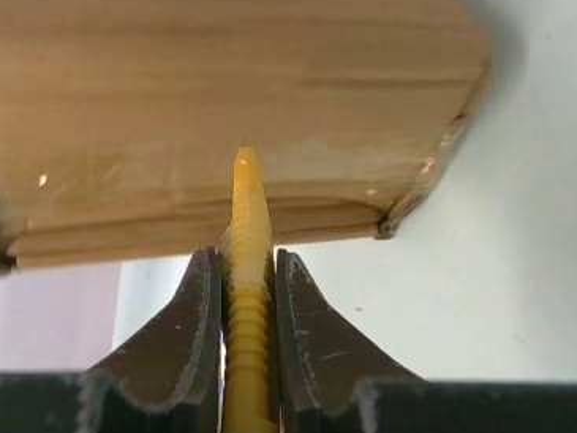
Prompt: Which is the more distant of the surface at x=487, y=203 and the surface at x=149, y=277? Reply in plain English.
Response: I think the surface at x=149, y=277.

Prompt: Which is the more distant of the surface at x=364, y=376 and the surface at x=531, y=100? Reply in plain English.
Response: I think the surface at x=531, y=100.

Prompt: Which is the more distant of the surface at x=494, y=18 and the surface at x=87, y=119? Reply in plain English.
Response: I think the surface at x=494, y=18.

